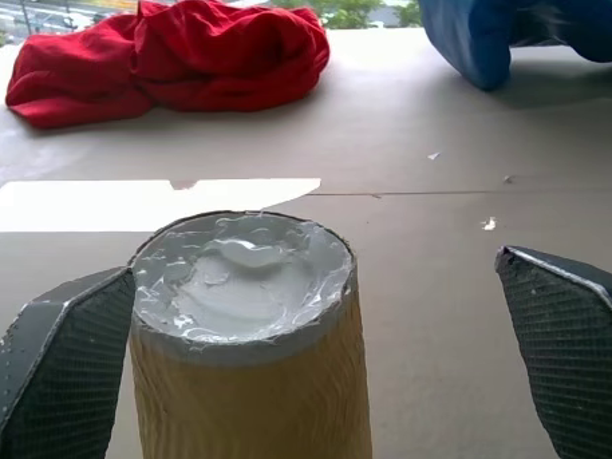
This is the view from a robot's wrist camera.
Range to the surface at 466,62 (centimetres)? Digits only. 48.4
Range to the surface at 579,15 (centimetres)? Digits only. 46.1
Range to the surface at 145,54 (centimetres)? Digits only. 43.9
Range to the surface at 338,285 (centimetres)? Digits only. 12.0
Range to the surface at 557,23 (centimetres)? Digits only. 47.5
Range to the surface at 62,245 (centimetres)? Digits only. 27.8
